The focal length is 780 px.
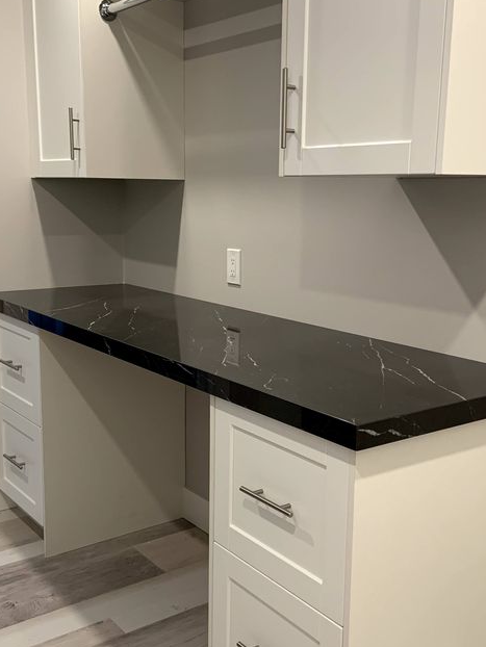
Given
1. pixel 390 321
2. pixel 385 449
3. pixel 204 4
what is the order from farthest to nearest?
pixel 204 4
pixel 390 321
pixel 385 449

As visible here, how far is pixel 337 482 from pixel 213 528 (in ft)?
1.61

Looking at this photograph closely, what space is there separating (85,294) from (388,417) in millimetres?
1803

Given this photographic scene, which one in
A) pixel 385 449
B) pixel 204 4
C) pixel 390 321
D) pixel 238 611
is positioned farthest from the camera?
pixel 204 4

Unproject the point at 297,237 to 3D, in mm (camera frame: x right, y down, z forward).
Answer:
(164, -260, 2395)

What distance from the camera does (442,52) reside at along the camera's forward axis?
1483mm

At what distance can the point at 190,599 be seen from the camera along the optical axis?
2.49m

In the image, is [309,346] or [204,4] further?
[204,4]

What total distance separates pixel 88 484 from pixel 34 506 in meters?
0.21

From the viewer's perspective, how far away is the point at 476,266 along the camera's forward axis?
187 centimetres

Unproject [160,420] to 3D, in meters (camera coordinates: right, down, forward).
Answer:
(-0.32, 0.37, 3.00)

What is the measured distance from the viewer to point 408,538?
152 cm

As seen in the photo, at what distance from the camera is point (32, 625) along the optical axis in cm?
234

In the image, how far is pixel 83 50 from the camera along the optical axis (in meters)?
2.62

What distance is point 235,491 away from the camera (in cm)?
173

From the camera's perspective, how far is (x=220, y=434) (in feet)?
5.73

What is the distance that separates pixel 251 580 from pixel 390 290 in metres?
0.85

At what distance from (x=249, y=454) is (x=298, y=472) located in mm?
162

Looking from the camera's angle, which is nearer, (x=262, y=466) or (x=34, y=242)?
(x=262, y=466)

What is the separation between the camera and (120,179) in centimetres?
302

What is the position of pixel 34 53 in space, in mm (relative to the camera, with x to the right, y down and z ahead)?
(-767, -994, 2902)

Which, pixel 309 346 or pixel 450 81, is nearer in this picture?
pixel 450 81

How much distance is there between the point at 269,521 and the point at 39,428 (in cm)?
132
